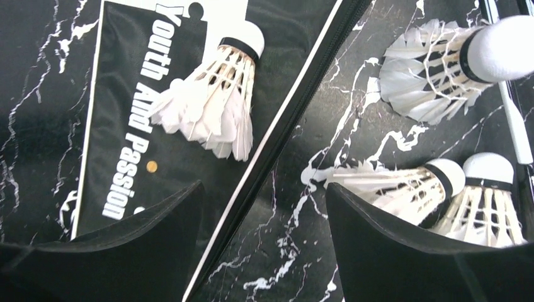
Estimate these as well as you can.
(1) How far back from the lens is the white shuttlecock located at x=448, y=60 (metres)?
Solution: 0.137 metres
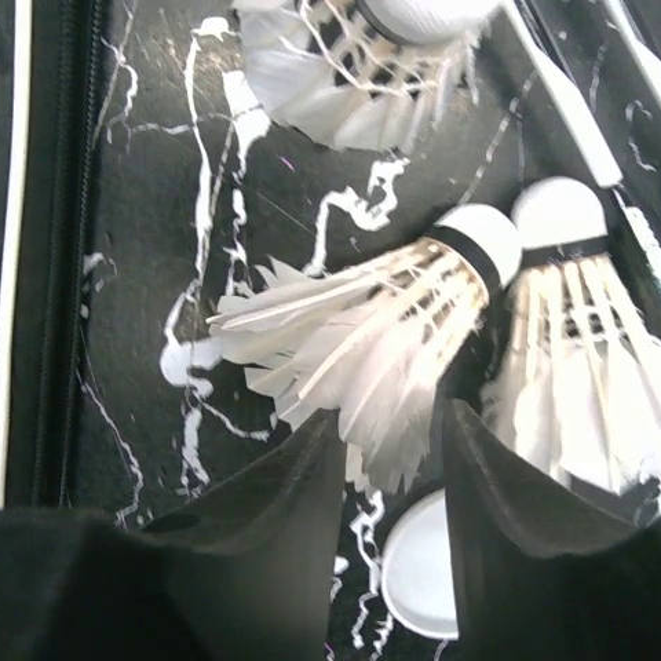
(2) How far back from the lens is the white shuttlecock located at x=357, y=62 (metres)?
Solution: 0.124 metres
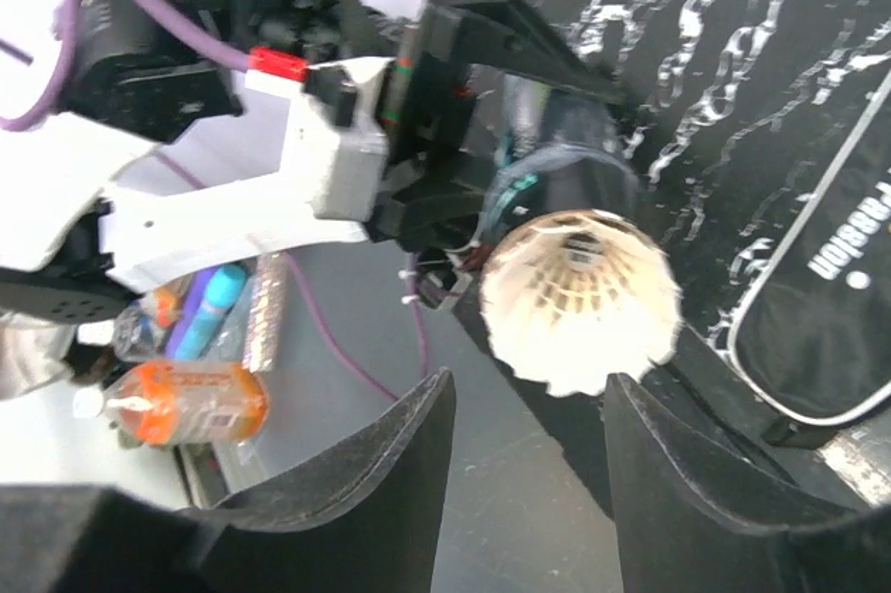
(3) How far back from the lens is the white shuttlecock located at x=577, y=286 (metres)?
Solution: 0.217 metres
